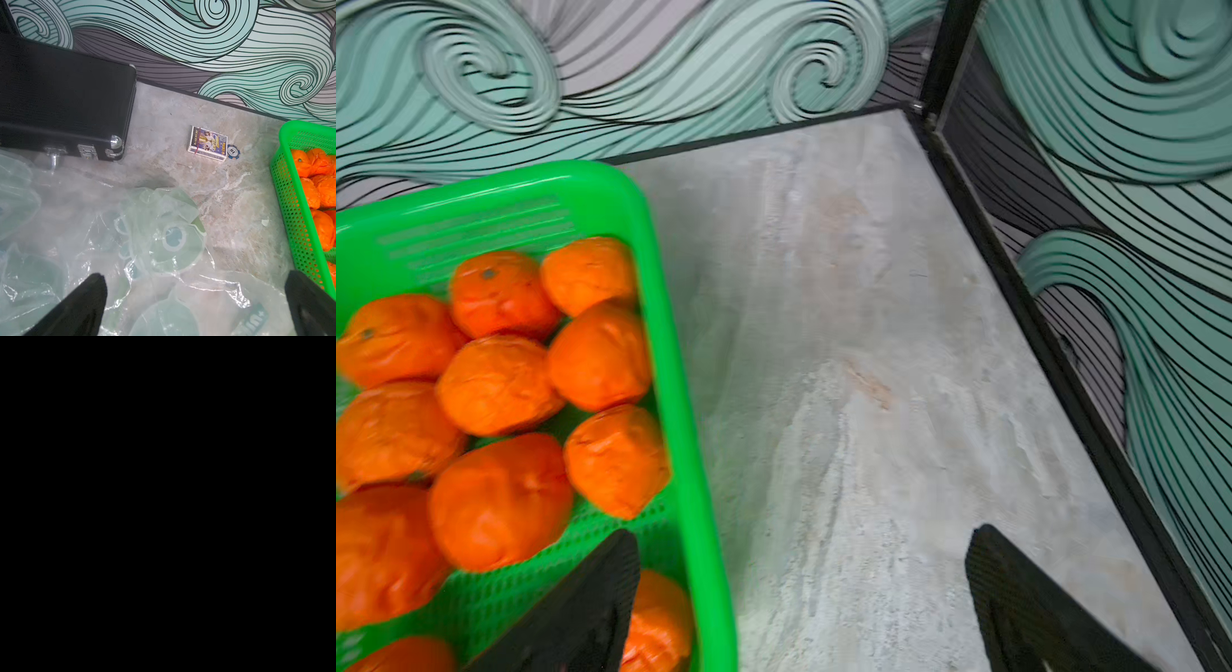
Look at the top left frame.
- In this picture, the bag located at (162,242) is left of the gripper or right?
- left
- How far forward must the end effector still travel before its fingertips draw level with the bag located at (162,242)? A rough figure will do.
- 0.17m
